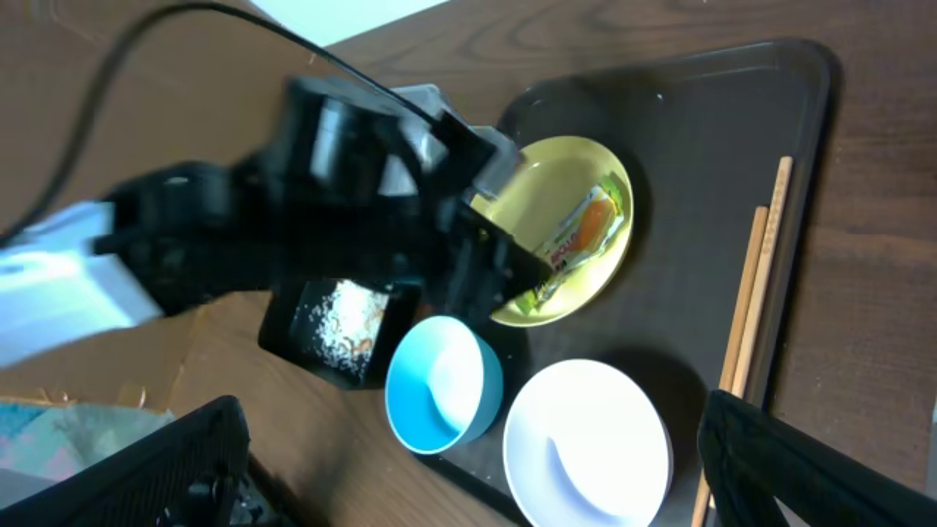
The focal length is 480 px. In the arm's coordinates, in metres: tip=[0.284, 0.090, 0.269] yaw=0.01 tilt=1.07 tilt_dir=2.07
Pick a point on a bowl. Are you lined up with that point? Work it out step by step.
Bowl: at (444, 393)
Spot straight below the gripper: (762, 474)
Offset right in the image: about -0.255 m
Offset up in the image: about 0.078 m
Image right, in the arm's axes = (cos(yaw), sin(yaw)) = (cos(0.01), sin(0.01)) = (1.000, 0.010)
Image up, in the arm's axes = (-sin(yaw), cos(yaw)) = (-0.010, 1.000)
Move = offset right * image right + offset up * image up = -0.255 * (1.000, 0.010) + 0.078 * (-0.010, 1.000) = (-0.256, 0.075) m
Goal = tip + move = (0.284, 0.090) + (-0.256, 0.075) = (0.028, 0.165) m
Distance to move = sqrt((-0.256)^2 + 0.075^2) = 0.267 m
Lined up (within 0.02 m)? 0.267 >= 0.02, so no
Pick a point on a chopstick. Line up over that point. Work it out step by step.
Chopstick: at (763, 240)
Spot straight below the gripper: (762, 474)
Offset right in the image: about 0.035 m
Offset up in the image: about 0.144 m
Image right, in the arm's axes = (cos(yaw), sin(yaw)) = (cos(0.01), sin(0.01)) = (1.000, 0.010)
Image up, in the arm's axes = (-sin(yaw), cos(yaw)) = (-0.010, 1.000)
Move = offset right * image right + offset up * image up = 0.035 * (1.000, 0.010) + 0.144 * (-0.010, 1.000) = (0.034, 0.144) m
Goal = tip + move = (0.284, 0.090) + (0.034, 0.144) = (0.318, 0.234) m
Distance to move = sqrt(0.034^2 + 0.144^2) = 0.148 m
Already lined up (within 0.02 m)? 0.148 >= 0.02, so no
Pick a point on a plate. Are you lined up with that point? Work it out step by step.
Plate: at (564, 166)
Spot straight below the gripper: (762, 474)
Offset right in the image: about -0.100 m
Offset up in the image: about 0.268 m
Image right, in the arm's axes = (cos(yaw), sin(yaw)) = (cos(0.01), sin(0.01)) = (1.000, 0.010)
Image up, in the arm's axes = (-sin(yaw), cos(yaw)) = (-0.010, 1.000)
Move = offset right * image right + offset up * image up = -0.100 * (1.000, 0.010) + 0.268 * (-0.010, 1.000) = (-0.103, 0.267) m
Goal = tip + move = (0.284, 0.090) + (-0.103, 0.267) = (0.181, 0.357) m
Distance to move = sqrt((-0.103)^2 + 0.267^2) = 0.286 m
Lined up (within 0.02 m)? 0.286 >= 0.02, so no
